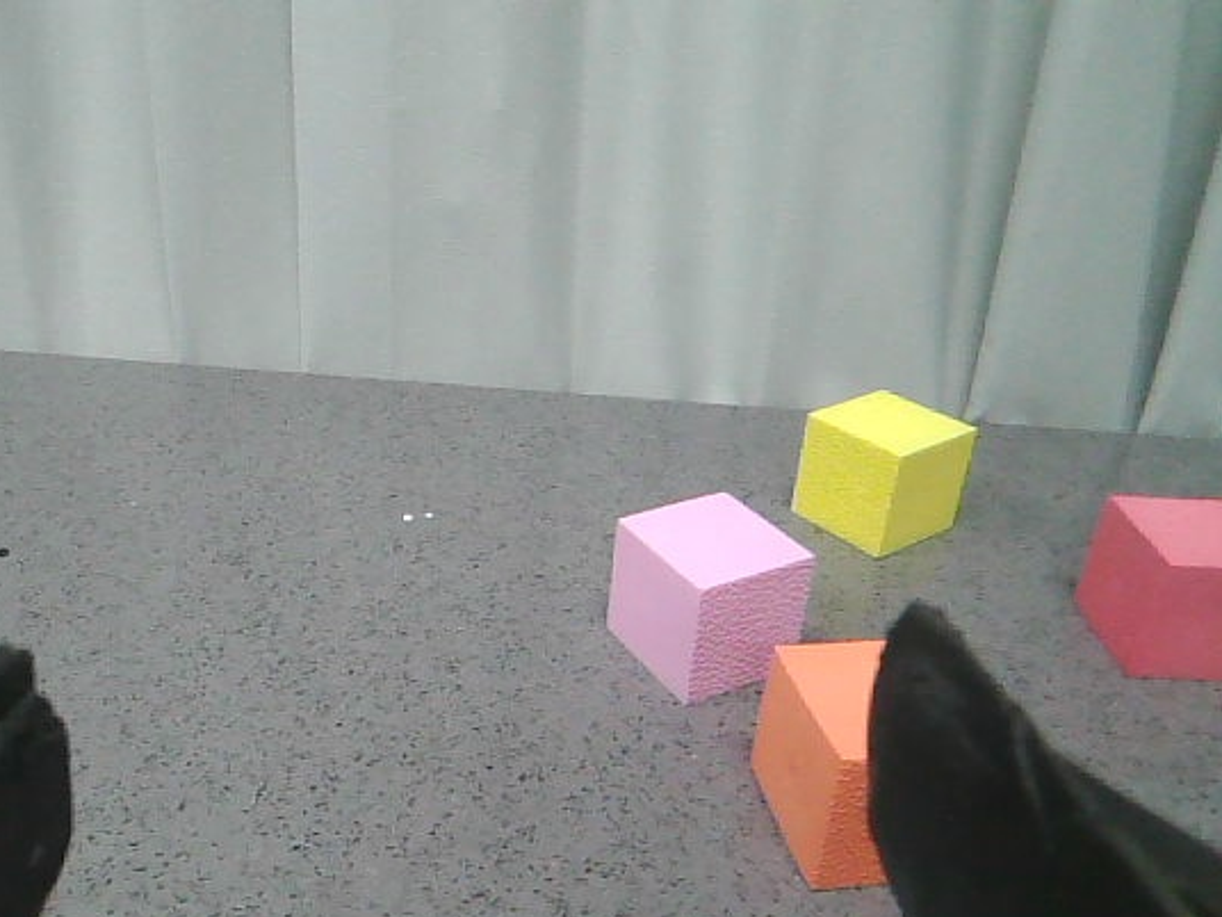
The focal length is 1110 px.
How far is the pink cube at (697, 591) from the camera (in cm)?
48.9
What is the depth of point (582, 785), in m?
0.430
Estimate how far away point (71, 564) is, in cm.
55.3
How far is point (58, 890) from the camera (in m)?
0.379
